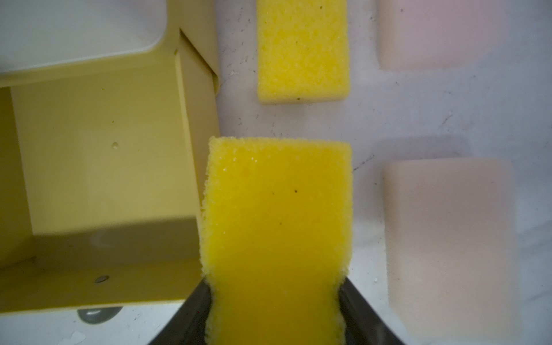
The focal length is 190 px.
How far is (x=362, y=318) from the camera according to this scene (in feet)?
0.206

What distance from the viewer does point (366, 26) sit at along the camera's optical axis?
0.525 feet

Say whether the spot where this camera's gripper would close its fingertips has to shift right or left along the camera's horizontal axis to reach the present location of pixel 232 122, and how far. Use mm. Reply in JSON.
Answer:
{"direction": "left", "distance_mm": 35}

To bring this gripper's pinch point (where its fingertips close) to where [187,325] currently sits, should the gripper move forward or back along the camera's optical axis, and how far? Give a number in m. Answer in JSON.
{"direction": "back", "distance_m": 0.033}

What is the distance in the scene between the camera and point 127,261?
171 mm

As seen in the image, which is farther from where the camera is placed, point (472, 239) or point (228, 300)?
point (472, 239)

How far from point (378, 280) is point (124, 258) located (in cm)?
21.7

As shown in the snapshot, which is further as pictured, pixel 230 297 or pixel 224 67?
pixel 224 67

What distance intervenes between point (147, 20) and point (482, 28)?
8.08 inches

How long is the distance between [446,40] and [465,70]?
0.039 m

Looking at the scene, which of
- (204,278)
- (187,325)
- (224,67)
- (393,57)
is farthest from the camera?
(224,67)

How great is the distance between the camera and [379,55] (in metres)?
0.155

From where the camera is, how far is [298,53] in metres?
0.145

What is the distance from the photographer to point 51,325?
18.1 cm

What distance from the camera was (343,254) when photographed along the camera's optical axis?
0.267 feet

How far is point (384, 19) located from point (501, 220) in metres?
0.152

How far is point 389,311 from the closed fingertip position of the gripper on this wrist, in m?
0.124

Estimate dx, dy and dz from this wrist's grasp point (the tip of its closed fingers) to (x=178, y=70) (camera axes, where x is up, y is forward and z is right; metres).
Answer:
(0.101, 0.010, -0.052)

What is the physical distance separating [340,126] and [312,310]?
0.126 m

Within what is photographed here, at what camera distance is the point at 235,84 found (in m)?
0.169

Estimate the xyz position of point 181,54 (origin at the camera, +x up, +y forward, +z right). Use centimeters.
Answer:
(5.8, 10.7, -5.0)

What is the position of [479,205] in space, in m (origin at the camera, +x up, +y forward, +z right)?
(-0.022, 0.125, 0.134)

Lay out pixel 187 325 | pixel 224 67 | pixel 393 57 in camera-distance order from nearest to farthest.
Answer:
pixel 187 325 → pixel 393 57 → pixel 224 67

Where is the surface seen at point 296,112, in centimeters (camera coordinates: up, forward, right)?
(4.4, 16.4, 2.0)

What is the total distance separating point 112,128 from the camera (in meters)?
0.171

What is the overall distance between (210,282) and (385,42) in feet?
0.610
